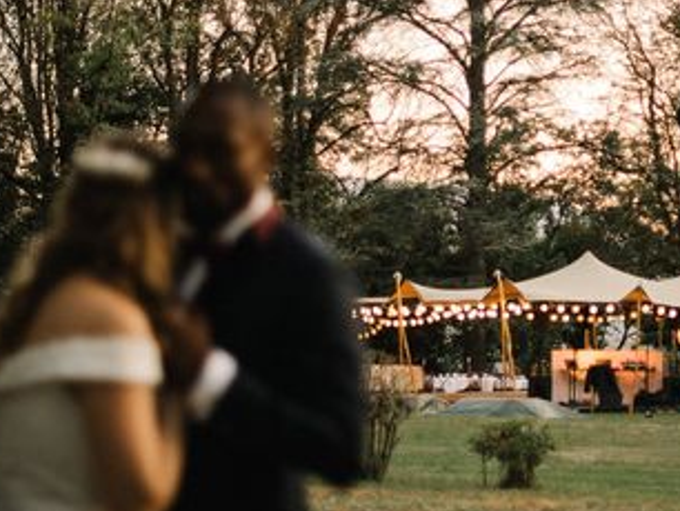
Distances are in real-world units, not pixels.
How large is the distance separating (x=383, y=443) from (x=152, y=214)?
13.3 metres

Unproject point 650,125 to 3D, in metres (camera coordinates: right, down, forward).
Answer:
(9.15, -3.84, 48.74)

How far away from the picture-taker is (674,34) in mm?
48389

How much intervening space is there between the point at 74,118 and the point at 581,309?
13348mm

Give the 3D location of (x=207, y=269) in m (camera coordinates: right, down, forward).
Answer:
(-0.26, 0.03, 3.36)

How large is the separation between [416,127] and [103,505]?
3741cm

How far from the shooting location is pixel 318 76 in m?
39.8

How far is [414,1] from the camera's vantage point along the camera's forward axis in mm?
39941

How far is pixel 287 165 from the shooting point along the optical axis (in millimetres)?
44049

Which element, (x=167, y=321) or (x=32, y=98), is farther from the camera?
(x=32, y=98)

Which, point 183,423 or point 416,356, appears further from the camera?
point 416,356

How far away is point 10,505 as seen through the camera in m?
3.21

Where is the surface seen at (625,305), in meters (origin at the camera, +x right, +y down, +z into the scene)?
(6.17, 1.09, 35.78)

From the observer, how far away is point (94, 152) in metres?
3.21

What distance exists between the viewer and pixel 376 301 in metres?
38.1

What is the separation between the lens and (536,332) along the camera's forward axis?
45339mm

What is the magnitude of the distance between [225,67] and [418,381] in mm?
11070

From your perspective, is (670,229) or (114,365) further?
(670,229)

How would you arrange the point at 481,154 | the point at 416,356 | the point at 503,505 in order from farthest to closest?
the point at 416,356 > the point at 481,154 > the point at 503,505

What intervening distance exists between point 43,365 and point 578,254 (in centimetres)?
4349

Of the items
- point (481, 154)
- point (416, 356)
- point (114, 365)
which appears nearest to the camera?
point (114, 365)

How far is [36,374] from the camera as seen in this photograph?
3053 millimetres

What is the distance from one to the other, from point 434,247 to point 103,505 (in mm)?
38325
